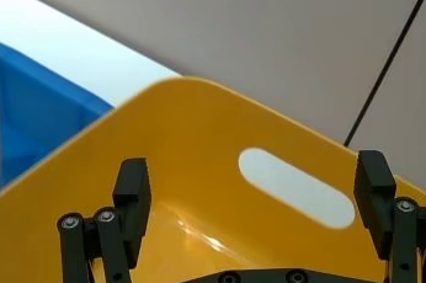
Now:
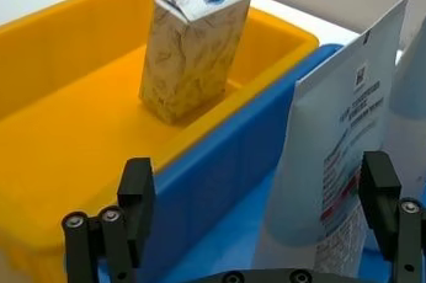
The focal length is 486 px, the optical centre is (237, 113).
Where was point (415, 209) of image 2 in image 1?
on the gripper
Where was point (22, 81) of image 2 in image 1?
out of view
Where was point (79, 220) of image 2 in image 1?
on the gripper
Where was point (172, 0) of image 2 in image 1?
out of view
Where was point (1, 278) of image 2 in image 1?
out of view
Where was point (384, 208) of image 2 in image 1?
on the gripper
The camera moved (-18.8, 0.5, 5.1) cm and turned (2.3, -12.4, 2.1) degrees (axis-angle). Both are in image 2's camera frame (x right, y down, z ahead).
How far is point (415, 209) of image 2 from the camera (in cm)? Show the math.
In image 1: it moves with the camera, so can't triangulate
Depth ≈ 15.0 cm
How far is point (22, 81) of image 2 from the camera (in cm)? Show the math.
In image 1: out of view, so can't triangulate
Depth ≈ 33.6 cm
